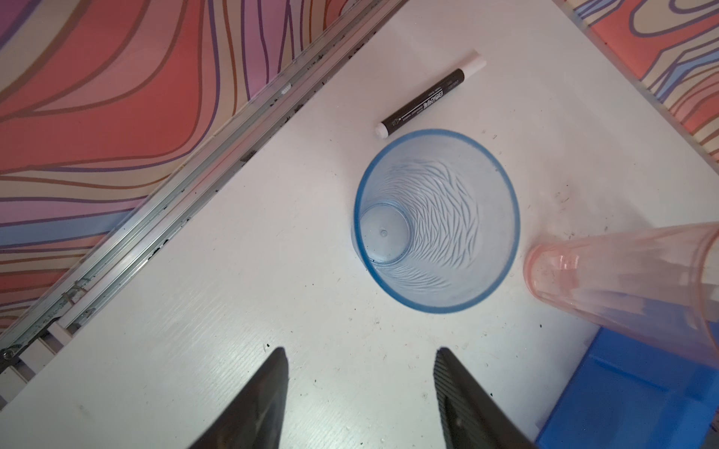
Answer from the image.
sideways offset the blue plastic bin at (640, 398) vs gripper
22.5 cm right

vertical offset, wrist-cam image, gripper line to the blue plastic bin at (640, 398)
12.3 cm down

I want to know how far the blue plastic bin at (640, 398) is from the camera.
approximately 20.2 cm

